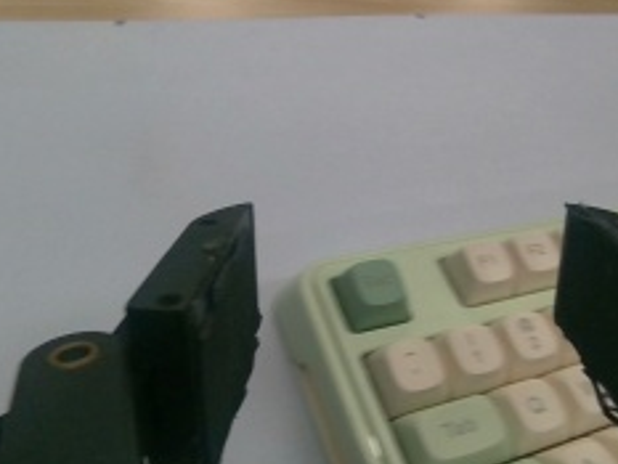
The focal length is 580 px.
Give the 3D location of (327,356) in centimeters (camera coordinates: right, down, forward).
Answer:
(0.5, 3.4, 15.8)

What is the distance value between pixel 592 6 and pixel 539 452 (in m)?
0.443

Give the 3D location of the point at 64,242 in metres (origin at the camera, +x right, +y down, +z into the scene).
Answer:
(-0.088, 0.004, 0.216)

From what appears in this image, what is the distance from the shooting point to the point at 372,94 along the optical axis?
0.314 meters

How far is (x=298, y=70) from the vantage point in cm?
32.4

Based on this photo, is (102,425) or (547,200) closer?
(102,425)

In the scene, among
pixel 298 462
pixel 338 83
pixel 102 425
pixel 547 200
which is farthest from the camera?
pixel 338 83

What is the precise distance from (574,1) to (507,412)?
441 millimetres

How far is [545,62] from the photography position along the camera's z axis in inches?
14.48

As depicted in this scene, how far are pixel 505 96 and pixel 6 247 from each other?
0.868ft

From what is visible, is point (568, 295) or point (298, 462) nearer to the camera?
point (568, 295)

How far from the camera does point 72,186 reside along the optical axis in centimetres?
23.8

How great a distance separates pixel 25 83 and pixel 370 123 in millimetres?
168

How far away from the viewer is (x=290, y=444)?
6.61 inches

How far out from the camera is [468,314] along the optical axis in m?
0.171

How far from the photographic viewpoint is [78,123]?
0.268 m

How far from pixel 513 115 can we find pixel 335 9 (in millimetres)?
163

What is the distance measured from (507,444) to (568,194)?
0.165 metres

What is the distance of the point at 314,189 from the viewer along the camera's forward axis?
25.2cm

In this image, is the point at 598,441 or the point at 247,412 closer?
the point at 598,441

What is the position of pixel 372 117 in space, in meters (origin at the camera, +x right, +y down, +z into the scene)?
(0.033, -0.059, 0.297)

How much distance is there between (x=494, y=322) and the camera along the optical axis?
16.3 centimetres

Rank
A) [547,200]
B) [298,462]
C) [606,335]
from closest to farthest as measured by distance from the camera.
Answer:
[606,335] → [298,462] → [547,200]
